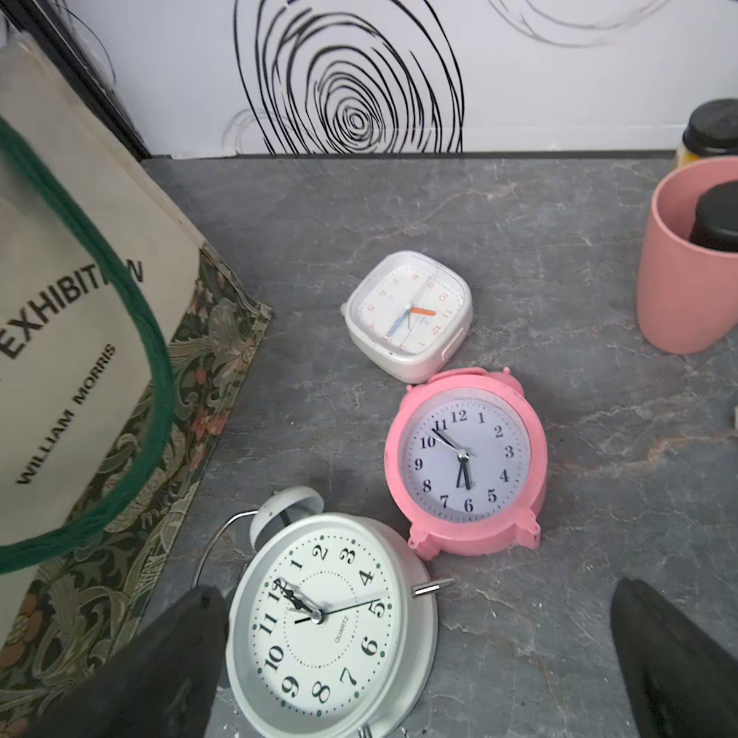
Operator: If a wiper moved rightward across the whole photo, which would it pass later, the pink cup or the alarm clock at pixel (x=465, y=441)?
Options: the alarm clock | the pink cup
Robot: the pink cup
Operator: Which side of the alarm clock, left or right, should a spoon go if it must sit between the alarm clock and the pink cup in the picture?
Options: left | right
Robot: right
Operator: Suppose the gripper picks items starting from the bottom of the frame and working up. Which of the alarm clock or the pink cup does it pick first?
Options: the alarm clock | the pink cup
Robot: the alarm clock
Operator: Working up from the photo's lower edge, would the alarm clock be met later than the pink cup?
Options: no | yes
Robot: no
